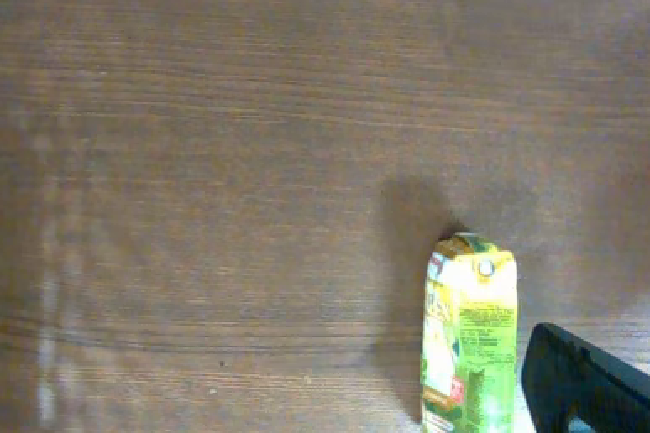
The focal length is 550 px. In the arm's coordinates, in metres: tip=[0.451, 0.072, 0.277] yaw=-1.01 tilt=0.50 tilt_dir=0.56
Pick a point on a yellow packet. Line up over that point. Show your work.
Yellow packet: at (469, 321)
Where the gripper would land: (258, 232)
Error right in the picture ≈ 0.127 m
Error up in the picture ≈ -0.046 m
Picture right, in the arm's axes = (cos(yaw), sin(yaw)) = (cos(-1.01), sin(-1.01)) = (0.532, -0.847)
Picture up, in the arm's axes = (-sin(yaw), cos(yaw)) = (0.847, 0.532)
Move = error right × picture right + error up × picture up = 0.127 × (0.532, -0.847) + (-0.046) × (0.847, 0.532) = (0.029, -0.132) m
Target = tip + move = (0.451, 0.072) + (0.029, -0.132) = (0.480, -0.060) m
Distance to move = √(0.029² + (-0.132)²) = 0.135 m
Lined up to begin with (within 0.02 m)? 0.135 ≥ 0.02, so no
